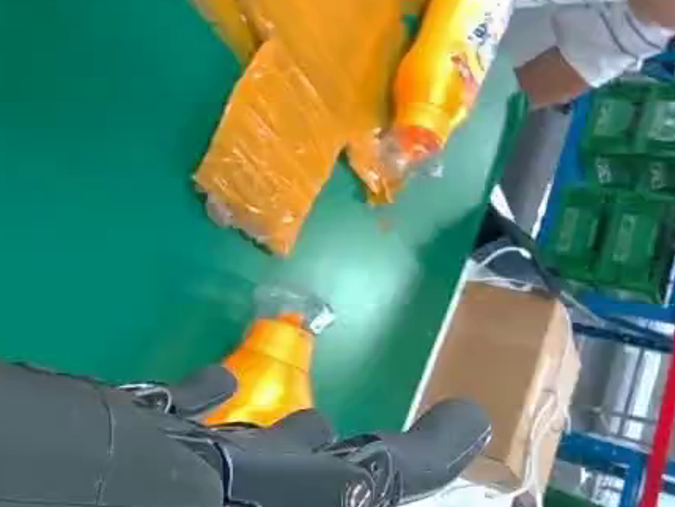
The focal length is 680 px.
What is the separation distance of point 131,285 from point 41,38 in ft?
0.50

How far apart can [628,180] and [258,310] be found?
2.51m

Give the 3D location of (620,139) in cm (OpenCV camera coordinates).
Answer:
(111.3, -44.9, 270.0)

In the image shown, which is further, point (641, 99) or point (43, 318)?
point (641, 99)

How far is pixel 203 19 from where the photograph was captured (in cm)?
44.1

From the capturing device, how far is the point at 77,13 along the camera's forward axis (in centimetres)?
36.5

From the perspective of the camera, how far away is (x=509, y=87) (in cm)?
89.6

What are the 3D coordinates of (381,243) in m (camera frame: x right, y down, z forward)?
(0.043, -0.010, 0.682)

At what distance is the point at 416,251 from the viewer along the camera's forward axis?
0.75 meters

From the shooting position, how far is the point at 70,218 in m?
0.38

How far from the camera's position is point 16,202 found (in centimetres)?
35.0

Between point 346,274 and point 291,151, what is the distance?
16.0 centimetres

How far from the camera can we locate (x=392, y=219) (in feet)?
2.28

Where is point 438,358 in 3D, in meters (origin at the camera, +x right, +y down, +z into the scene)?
(0.123, 0.128, 0.838)

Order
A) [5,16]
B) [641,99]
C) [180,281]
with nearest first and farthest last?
[5,16], [180,281], [641,99]

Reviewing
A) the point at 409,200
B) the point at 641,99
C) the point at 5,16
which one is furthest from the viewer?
the point at 641,99

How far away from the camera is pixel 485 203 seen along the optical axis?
0.89 meters

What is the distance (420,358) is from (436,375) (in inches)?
1.65

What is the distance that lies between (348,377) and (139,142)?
13.67 inches

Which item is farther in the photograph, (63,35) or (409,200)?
(409,200)

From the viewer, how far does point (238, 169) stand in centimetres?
47.5

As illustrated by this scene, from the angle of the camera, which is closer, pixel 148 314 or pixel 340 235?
pixel 148 314

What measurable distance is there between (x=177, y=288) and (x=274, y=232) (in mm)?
96
